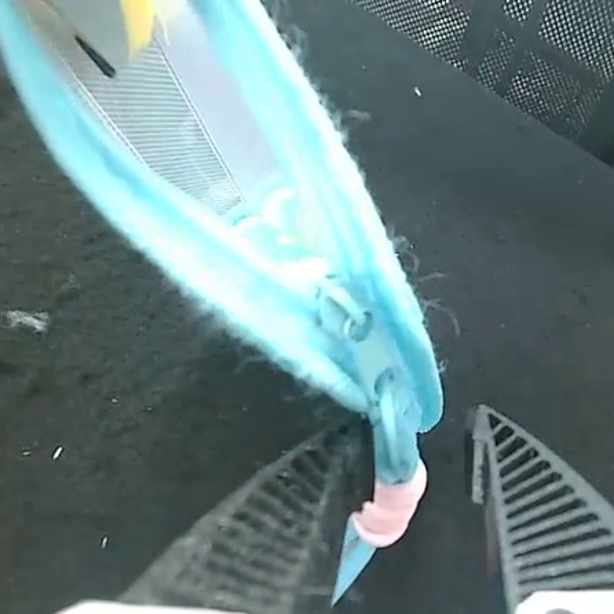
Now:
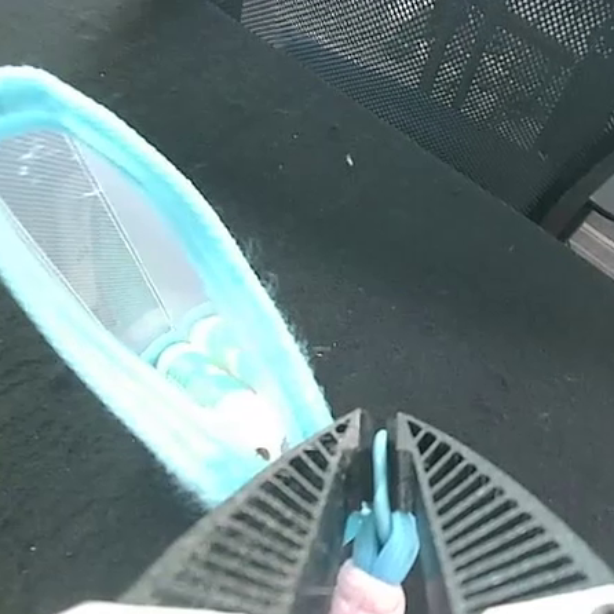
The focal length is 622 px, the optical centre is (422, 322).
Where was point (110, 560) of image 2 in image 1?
[191, 423]
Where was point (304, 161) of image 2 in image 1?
[374, 89]
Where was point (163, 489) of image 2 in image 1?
[244, 361]
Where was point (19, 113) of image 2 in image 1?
out of view
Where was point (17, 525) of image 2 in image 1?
[94, 382]
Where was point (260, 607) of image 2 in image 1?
on the gripper
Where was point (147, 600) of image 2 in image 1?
on the gripper
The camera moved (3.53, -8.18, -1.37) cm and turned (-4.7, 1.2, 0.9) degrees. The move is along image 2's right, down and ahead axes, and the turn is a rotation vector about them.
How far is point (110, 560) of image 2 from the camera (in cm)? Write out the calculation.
Same point in image 1: (191, 423)
Lens distortion: small
Without the rotation = (191, 423) rotated by (4.7, -1.2, -0.9) degrees = (180, 375)
Disparity in y = 375 - 560 = -185 px
Pixels from centre = 375 - 322 = 53 px
Depth = (focal length · move down - pixels from centre · move ahead) / disparity = (622 · (-8.18) - 53 · (-1.37)) / (-185) = (-5087.96 - (-72.61)) / (-185) = -5015.35 / (-185) = 27.1 cm
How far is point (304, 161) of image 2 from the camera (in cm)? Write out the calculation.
Same point in image 1: (374, 89)
Lens distortion: small
Without the rotation = (374, 89) rotated by (4.7, -1.2, -0.9) degrees = (355, 29)
Disparity in y = 29 - 161 = -132 px
Pixels from centre = 29 - 322 = -293 px
Depth = (focal length · move down - pixels from centre · move ahead) / disparity = (622 · (-8.18) - (-293) · (-1.37)) / (-132) = (-5087.96 - 401.41) / (-132) = -5489.37 / (-132) = 41.6 cm
